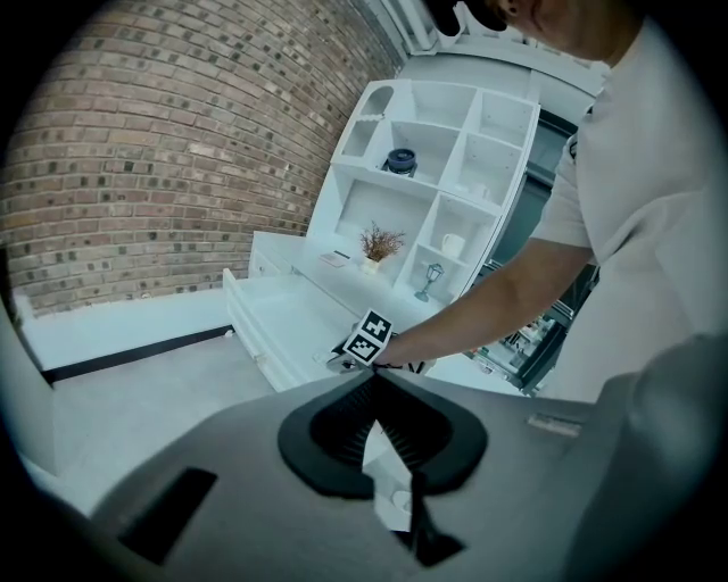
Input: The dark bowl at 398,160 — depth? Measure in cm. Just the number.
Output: 78.2
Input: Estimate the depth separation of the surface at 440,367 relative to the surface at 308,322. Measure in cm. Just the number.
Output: 49.5
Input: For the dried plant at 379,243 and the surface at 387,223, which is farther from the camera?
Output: surface at 387,223
